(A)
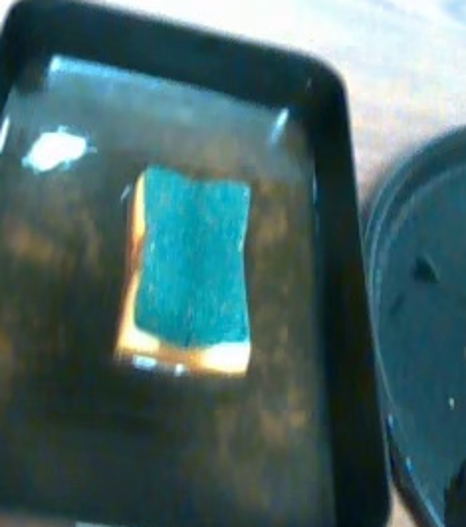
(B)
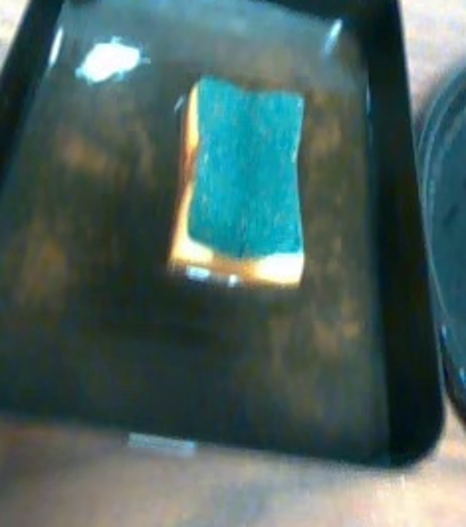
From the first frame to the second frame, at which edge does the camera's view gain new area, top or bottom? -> bottom
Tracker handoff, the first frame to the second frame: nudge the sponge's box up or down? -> up
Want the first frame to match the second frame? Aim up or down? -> down
